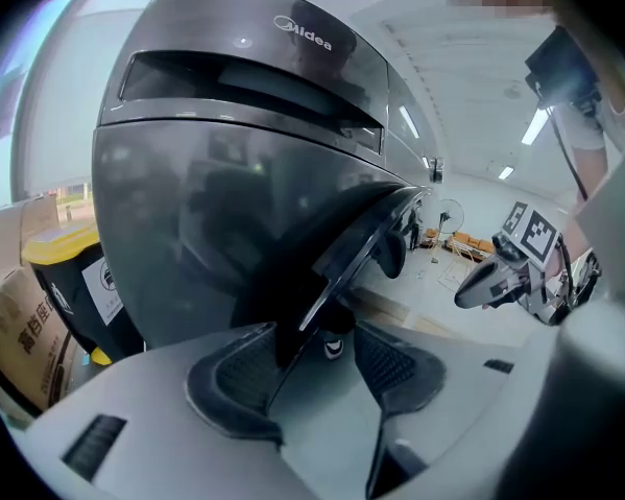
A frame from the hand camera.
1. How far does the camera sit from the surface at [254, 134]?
68 millimetres
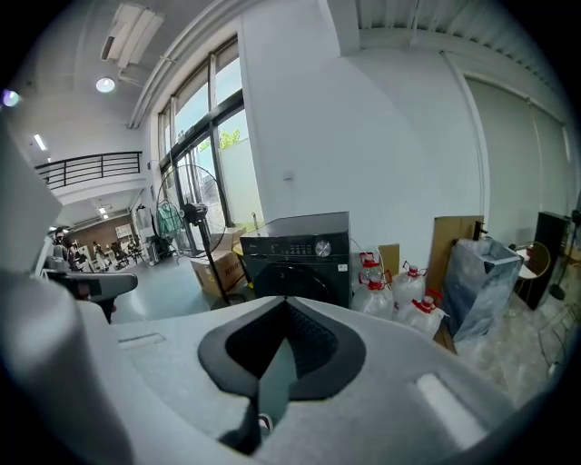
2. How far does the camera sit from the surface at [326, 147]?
1079 millimetres
